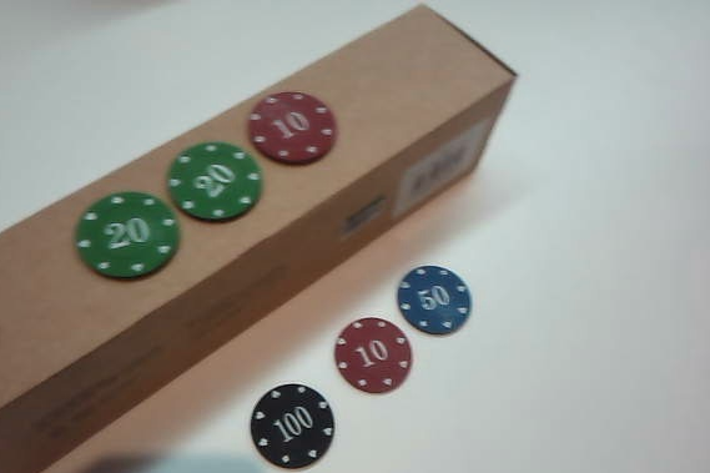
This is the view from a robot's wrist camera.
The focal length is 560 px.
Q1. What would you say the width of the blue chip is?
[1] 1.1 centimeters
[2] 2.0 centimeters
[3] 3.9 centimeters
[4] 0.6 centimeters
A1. 3

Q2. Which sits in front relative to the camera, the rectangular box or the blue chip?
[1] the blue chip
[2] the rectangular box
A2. 2

